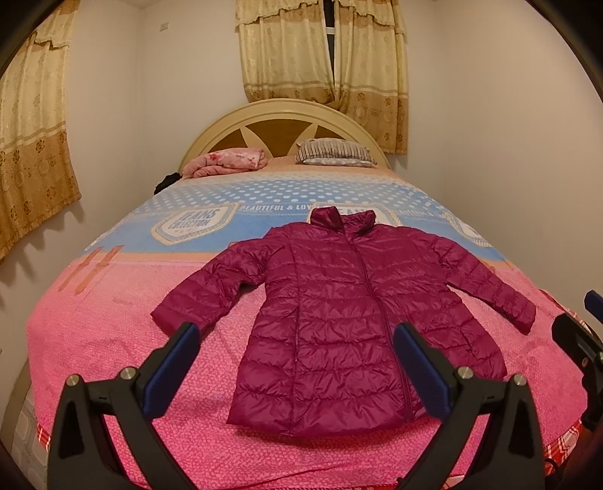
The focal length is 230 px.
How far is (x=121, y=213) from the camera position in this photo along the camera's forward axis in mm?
1604

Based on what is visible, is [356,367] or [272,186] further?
[272,186]

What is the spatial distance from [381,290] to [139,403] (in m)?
0.44

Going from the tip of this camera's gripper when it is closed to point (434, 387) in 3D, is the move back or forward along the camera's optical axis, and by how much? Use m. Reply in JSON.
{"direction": "back", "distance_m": 0.071}

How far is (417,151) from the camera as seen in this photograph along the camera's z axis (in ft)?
5.89

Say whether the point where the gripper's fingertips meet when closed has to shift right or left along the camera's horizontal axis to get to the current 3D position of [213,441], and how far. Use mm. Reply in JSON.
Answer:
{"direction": "left", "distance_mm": 108}

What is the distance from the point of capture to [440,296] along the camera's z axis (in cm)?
39.5

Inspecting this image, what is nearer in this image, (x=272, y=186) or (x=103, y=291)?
(x=103, y=291)

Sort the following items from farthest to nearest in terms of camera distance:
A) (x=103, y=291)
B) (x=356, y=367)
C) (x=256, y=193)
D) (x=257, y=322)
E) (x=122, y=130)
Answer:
(x=122, y=130) → (x=256, y=193) → (x=103, y=291) → (x=257, y=322) → (x=356, y=367)

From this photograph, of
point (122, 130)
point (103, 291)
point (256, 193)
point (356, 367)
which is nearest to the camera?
point (356, 367)

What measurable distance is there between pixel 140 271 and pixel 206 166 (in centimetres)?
107.7

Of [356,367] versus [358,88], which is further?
[358,88]

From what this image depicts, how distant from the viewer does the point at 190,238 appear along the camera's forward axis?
65.5 cm

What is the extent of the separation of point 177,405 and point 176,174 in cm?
199.4

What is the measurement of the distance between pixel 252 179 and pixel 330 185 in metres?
0.44

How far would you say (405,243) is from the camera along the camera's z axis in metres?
0.56

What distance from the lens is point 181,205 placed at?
92.8 cm

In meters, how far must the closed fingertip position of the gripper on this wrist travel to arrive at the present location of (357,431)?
0.21

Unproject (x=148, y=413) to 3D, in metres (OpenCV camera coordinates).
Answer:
(-0.049, 0.053, 0.051)

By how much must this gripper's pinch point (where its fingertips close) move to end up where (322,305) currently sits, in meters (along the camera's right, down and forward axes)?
(0.048, 0.053, 0.260)

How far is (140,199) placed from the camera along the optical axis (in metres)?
1.88

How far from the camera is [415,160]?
184.6 centimetres

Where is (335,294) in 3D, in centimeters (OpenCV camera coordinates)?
(7.5, 7.3, 41.7)

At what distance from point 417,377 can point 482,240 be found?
2.822ft

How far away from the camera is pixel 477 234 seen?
67.9 cm

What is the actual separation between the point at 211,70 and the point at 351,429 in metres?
2.34

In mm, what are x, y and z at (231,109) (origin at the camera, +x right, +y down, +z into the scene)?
(-538, -1255, 1637)
